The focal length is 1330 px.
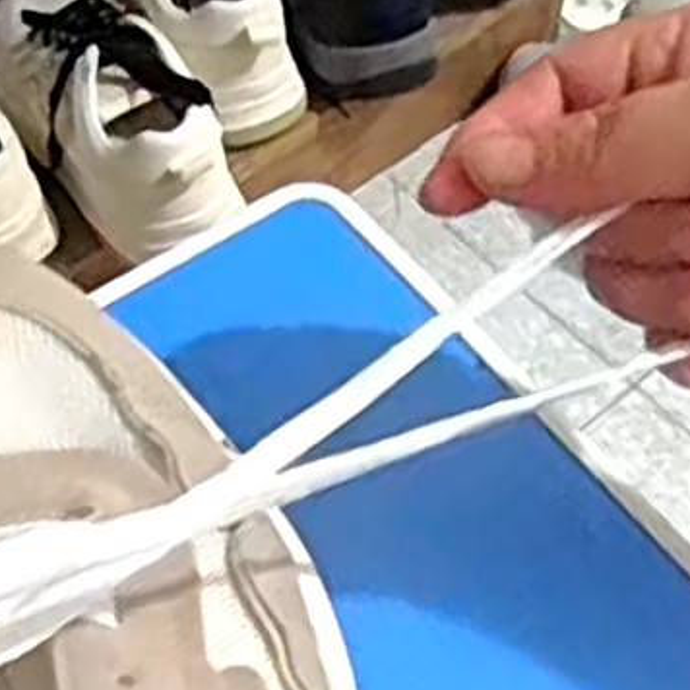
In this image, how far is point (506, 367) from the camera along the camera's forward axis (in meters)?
0.363

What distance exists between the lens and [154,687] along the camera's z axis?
0.772 feet

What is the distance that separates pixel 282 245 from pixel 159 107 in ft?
1.345

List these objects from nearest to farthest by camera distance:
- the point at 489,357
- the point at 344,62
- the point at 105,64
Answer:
the point at 489,357 → the point at 105,64 → the point at 344,62

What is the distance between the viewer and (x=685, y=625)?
32.6 centimetres

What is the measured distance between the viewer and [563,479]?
34.4cm

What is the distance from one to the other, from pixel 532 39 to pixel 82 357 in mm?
789

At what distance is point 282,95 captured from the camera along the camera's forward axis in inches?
32.71

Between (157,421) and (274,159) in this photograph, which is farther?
(274,159)

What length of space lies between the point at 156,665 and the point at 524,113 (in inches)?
5.20

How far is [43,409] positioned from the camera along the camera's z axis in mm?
289

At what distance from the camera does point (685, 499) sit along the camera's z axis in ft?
2.756

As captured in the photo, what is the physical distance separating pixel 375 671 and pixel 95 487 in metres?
0.083

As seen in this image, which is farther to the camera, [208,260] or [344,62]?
[344,62]

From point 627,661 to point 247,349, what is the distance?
132 millimetres

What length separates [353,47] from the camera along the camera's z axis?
0.848 meters

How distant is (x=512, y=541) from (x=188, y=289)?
12.0 centimetres

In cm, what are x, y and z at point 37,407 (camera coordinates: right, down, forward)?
(-6.6, 1.3, 28.9)

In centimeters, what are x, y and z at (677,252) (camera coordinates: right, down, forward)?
(6.5, -1.8, 25.9)

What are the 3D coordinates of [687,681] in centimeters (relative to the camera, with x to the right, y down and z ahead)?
(8.0, 7.8, 32.0)

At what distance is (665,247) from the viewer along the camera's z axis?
10.21 inches

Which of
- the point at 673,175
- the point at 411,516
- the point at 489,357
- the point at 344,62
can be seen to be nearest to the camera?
the point at 673,175

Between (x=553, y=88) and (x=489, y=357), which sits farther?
(x=489, y=357)
